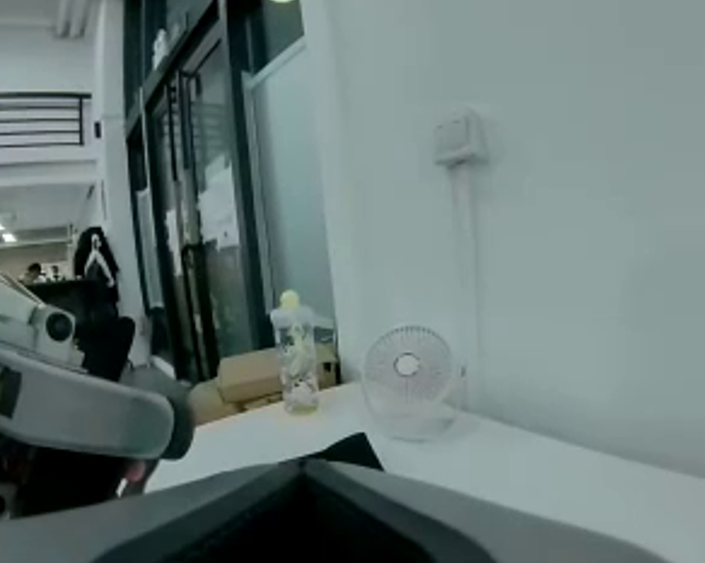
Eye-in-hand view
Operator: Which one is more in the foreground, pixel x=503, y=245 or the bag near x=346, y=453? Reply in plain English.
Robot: Looking at pixel x=503, y=245 and the bag near x=346, y=453, the camera sits closer to the bag near x=346, y=453.
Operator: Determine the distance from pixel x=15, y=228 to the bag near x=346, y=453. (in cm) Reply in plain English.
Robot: The bag near x=346, y=453 lies at a distance from pixel x=15, y=228 of about 527 cm.
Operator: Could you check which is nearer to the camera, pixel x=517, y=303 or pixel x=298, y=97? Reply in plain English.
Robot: Comparing pixel x=517, y=303 and pixel x=298, y=97, the smaller distance from the camera belongs to pixel x=517, y=303.
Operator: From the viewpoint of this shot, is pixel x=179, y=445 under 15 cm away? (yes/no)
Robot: yes
